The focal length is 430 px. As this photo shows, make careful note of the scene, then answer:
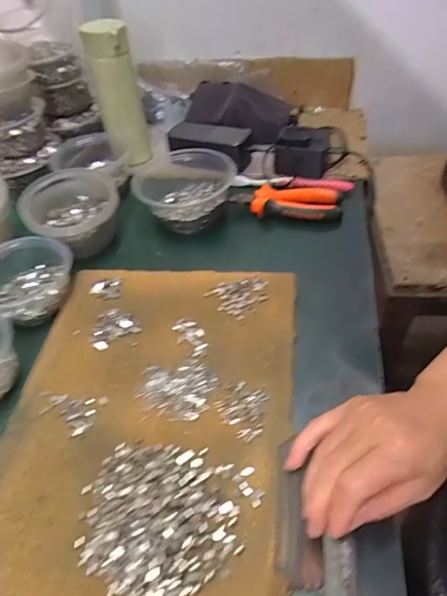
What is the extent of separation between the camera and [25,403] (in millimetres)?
417

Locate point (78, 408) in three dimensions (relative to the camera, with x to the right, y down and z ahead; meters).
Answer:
(-0.139, 0.105, 0.409)

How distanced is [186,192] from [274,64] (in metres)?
0.304

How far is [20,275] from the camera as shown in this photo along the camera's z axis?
0.539m

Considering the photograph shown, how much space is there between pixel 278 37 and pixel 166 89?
0.238 metres

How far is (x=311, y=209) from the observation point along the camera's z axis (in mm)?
566

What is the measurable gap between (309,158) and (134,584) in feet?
1.789

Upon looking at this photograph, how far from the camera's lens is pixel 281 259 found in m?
0.571

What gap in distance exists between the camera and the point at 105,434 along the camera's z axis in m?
0.389

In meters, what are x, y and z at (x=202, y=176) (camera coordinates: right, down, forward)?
(-0.032, -0.191, 0.676)

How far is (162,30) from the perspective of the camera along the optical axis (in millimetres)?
743

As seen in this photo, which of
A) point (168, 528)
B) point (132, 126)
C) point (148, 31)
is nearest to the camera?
point (168, 528)

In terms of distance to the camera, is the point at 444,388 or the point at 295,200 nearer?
the point at 444,388

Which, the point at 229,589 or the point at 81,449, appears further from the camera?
the point at 81,449

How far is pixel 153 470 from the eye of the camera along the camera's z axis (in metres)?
0.350

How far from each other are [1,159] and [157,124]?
0.971 ft

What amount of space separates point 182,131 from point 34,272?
1.005 ft

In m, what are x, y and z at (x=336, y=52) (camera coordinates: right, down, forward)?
(0.185, -0.400, 0.696)

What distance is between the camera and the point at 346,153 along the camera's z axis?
0.634 meters

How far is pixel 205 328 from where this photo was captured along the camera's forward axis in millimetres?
459

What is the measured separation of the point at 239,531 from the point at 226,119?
595mm

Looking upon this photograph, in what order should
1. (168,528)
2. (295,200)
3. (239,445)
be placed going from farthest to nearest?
(295,200), (239,445), (168,528)

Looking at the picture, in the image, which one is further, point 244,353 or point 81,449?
point 244,353
